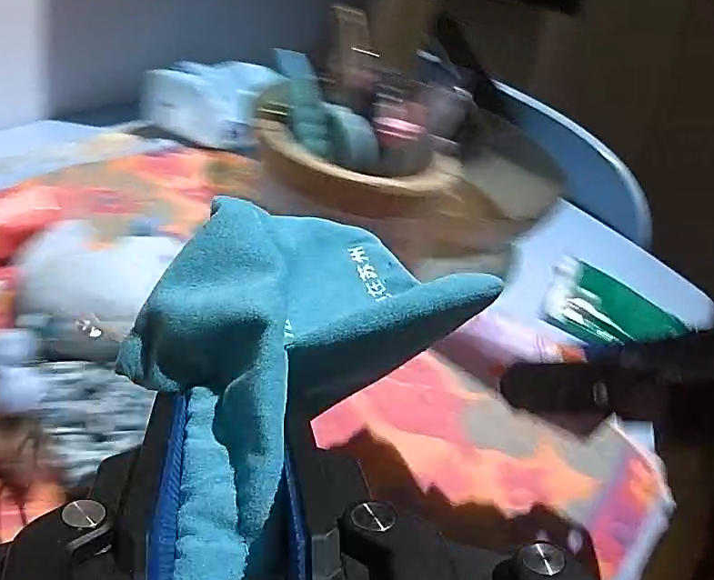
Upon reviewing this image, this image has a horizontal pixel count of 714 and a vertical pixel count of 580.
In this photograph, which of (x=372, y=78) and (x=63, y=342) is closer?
(x=63, y=342)

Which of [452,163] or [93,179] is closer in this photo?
[452,163]

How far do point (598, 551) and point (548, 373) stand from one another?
14.5cm

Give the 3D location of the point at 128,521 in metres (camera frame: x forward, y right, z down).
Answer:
(0.073, -0.032, 0.035)

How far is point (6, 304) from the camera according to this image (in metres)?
0.28

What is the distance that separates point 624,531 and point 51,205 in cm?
38.0

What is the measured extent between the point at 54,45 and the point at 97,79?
6.6 cm

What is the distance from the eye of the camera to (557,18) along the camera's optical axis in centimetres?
122.8

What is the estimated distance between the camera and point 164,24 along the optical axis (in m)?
0.53

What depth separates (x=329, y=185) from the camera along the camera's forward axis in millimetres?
226

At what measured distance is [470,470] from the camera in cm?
26.9

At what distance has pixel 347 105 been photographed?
26.0 centimetres

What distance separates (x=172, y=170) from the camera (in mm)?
424

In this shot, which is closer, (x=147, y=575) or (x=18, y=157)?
(x=147, y=575)

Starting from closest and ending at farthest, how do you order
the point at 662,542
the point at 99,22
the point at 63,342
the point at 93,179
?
the point at 63,342 → the point at 662,542 → the point at 93,179 → the point at 99,22

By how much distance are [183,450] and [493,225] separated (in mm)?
293

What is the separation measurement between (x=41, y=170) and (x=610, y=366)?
417 millimetres

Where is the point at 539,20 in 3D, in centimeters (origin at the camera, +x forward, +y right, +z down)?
(116.2, 46.1, -61.1)

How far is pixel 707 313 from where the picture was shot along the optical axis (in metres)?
0.47

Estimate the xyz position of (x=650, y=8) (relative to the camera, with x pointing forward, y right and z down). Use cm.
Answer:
(174.0, 119.5, -102.0)

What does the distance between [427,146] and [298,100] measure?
0.204 ft

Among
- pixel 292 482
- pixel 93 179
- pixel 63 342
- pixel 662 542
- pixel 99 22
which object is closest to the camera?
pixel 292 482

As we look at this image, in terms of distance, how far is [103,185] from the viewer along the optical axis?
38.5cm
